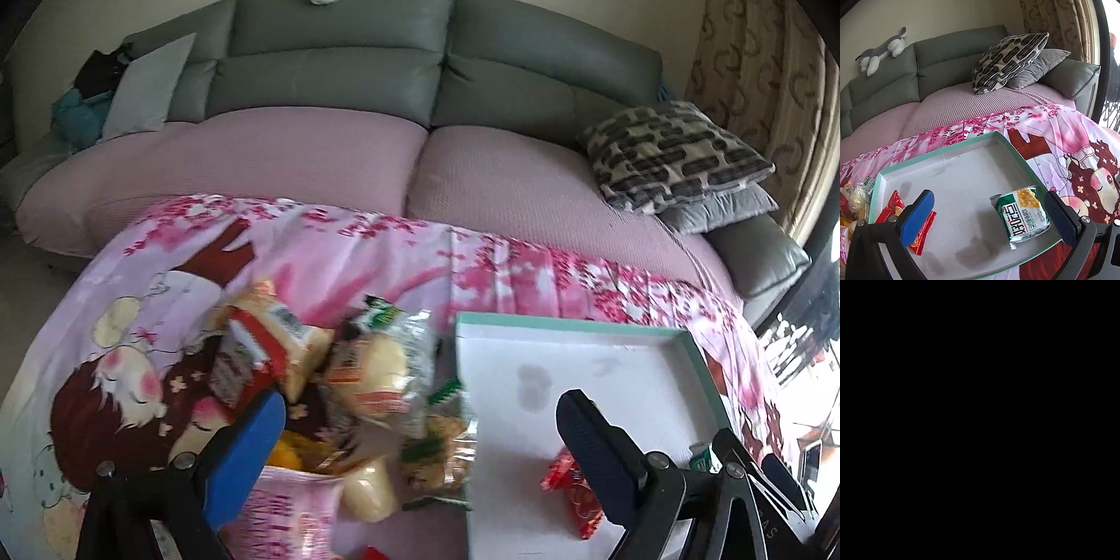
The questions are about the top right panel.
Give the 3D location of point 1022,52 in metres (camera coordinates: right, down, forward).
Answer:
(0.158, -0.351, 0.422)

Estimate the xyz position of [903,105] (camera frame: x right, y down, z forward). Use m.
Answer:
(-0.549, -0.256, 0.816)

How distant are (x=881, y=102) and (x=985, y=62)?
830 millimetres

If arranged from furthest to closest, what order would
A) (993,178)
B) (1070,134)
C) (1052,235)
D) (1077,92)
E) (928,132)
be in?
(1077,92) → (928,132) → (1070,134) → (993,178) → (1052,235)

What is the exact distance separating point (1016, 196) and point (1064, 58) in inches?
28.67

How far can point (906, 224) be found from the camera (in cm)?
5.9

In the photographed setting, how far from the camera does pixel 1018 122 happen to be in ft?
1.126

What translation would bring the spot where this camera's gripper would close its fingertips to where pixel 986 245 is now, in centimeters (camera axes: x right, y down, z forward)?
(-0.3, 8.4, 0.2)

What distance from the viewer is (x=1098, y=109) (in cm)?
70.9

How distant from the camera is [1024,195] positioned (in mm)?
150

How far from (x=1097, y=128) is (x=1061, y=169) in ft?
0.735

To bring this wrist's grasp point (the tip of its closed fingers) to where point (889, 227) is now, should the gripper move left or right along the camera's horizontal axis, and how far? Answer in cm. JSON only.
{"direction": "left", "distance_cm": 6.4}

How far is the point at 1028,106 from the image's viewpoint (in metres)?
0.409

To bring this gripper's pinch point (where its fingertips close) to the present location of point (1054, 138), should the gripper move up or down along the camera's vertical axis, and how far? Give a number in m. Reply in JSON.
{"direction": "up", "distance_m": 0.054}

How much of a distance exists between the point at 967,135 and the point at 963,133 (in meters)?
0.012

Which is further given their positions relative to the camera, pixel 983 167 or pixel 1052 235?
pixel 983 167

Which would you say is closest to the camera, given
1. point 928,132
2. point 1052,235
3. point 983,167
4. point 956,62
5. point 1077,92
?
point 1052,235

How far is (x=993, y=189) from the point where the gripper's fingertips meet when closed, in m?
0.078

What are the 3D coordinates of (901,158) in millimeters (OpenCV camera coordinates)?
(-209, 43, 305)

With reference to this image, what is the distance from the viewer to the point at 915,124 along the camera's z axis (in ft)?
1.537

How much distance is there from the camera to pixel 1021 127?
323mm

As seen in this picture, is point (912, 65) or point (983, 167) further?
point (912, 65)

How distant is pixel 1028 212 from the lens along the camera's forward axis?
13.1cm

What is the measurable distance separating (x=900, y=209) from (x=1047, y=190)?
0.197m

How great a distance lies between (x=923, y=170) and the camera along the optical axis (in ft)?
0.838

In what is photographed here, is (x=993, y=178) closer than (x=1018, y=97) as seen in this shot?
Yes

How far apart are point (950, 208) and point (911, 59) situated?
1.122 meters
